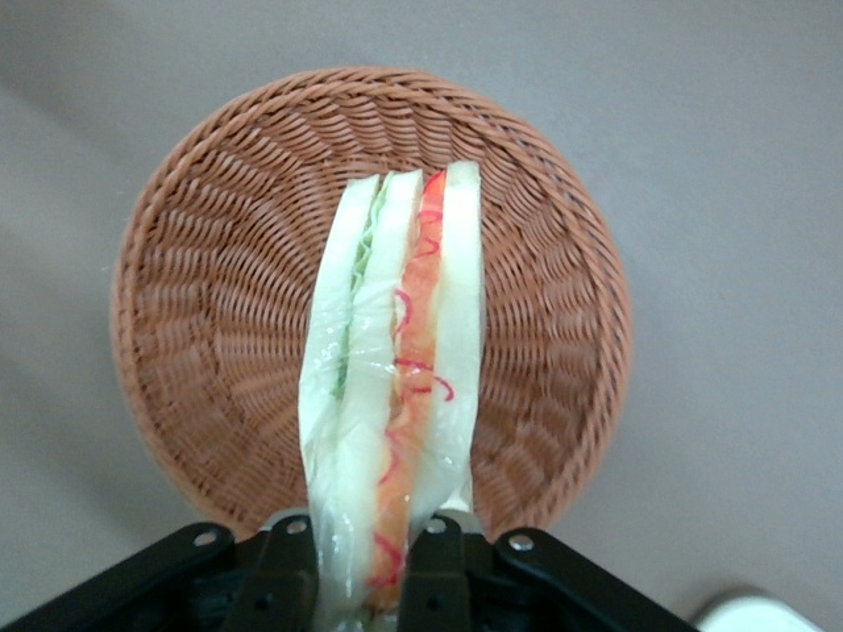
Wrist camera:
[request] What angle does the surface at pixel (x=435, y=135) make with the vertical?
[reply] 31 degrees
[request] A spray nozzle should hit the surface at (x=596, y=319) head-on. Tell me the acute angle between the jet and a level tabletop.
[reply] 24 degrees
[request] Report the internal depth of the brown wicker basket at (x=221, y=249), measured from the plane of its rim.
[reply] 2 in
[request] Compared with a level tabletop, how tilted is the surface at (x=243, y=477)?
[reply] 56 degrees
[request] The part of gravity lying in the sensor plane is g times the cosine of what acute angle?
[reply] 79 degrees
